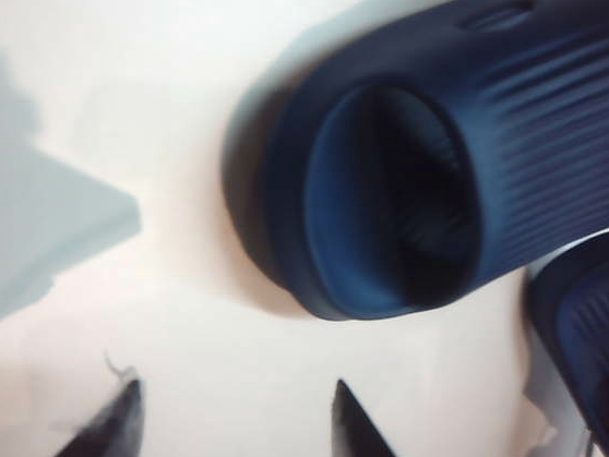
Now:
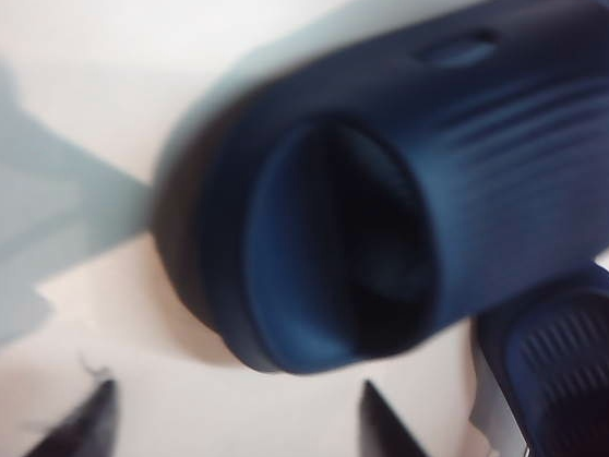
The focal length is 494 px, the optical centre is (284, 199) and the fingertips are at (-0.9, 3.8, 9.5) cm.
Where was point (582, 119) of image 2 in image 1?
out of view
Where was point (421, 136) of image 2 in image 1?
[465, 94]
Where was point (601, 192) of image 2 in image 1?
out of view
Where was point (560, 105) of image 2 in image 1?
[598, 60]
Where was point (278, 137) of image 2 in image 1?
[335, 101]
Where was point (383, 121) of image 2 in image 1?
[429, 82]
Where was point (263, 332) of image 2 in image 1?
[322, 278]
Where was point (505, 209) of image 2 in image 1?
[546, 160]
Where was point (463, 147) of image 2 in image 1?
[503, 102]
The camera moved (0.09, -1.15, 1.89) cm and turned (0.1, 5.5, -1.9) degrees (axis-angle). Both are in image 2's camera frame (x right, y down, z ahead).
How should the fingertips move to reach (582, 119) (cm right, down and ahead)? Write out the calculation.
In image 1: out of view, so can't triangulate
Depth by eye ≈ 15.2 cm
Right of the camera = (x - centre x) · depth / focal length = (582 - 284) · 15.2 / 494 = 9.2 cm
Down from the camera = (y - centre y) · depth / focal length = (119 - 199) · 15.2 / 494 = -2.5 cm
Offset = (right, down, depth) - fingertips = (9.2, -2.5, 15.2) - (-0.9, 3.8, 9.5) = (10.1, -6.3, 5.7) cm
Between the fingers? no
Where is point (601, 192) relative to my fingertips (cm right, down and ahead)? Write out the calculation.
In image 1: out of view, so can't triangulate
Depth by eye ≈ 16.5 cm
Right of the camera = (x - centre x) · depth / focal length = (601 - 284) · 16.5 / 494 = 10.6 cm
Down from the camera = (y - centre y) · depth / focal length = (192 - 199) · 16.5 / 494 = -0.2 cm
Offset = (right, down, depth) - fingertips = (10.6, -0.2, 16.5) - (-0.9, 3.8, 9.5) = (11.5, -4.0, 7.0) cm
Between the fingers? no
